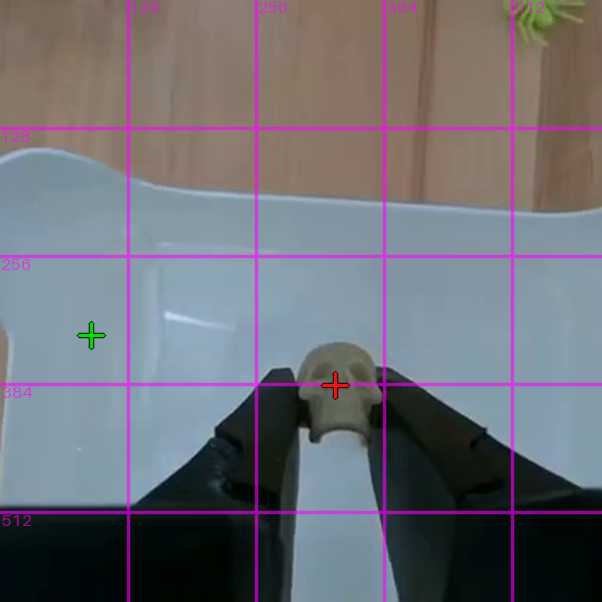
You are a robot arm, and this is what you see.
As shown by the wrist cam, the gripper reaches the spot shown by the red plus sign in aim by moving up.
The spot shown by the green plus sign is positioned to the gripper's left.
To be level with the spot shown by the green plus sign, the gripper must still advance 9 cm.
